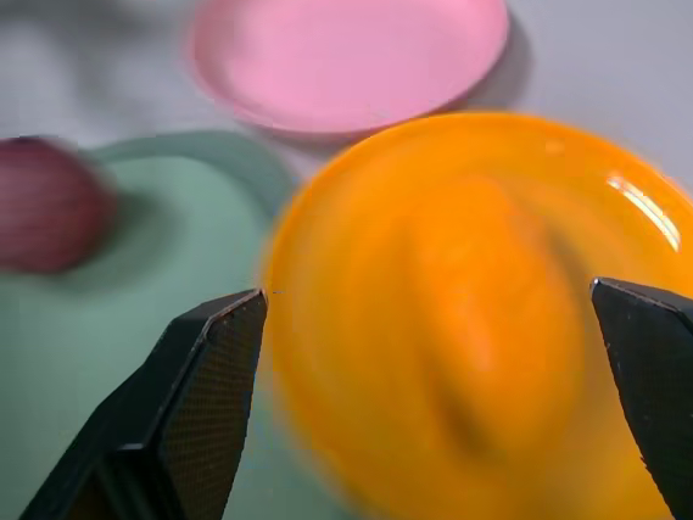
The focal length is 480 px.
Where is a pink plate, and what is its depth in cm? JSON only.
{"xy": [305, 57], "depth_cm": 31.6}
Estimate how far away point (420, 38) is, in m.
0.316
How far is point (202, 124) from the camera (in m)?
0.287
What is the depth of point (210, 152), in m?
0.270
